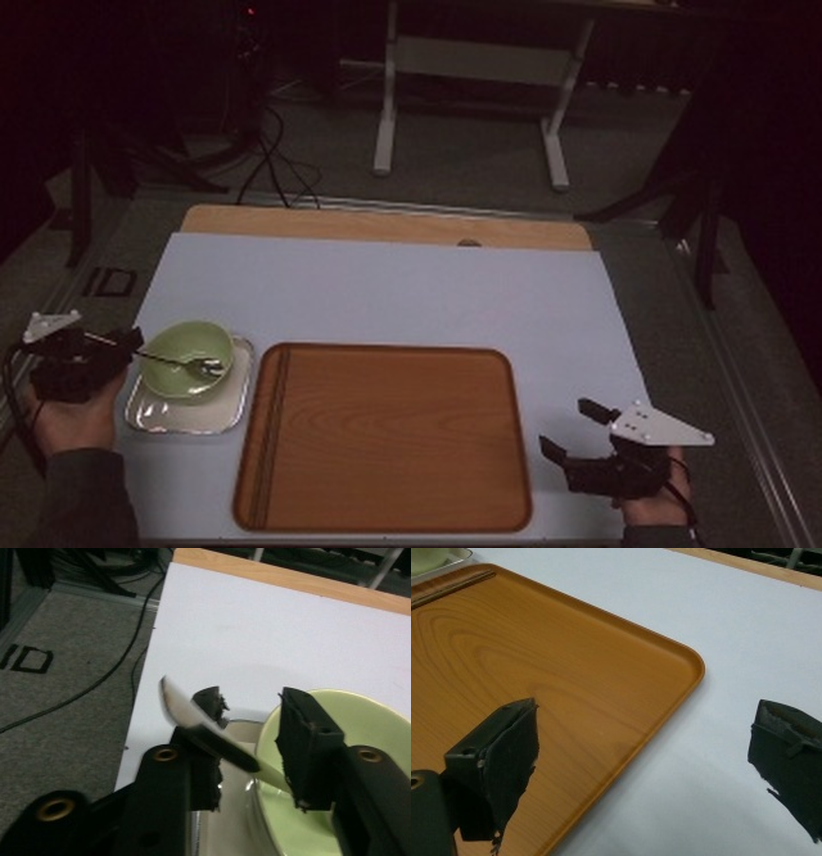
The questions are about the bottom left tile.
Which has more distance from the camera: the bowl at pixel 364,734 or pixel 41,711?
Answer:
pixel 41,711
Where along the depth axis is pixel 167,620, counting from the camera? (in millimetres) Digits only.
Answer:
272
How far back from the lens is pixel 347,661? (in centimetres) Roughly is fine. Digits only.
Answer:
29
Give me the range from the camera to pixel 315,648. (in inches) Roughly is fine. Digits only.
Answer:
11
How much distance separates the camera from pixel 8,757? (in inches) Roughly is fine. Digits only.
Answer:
30
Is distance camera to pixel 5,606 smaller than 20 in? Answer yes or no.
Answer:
no
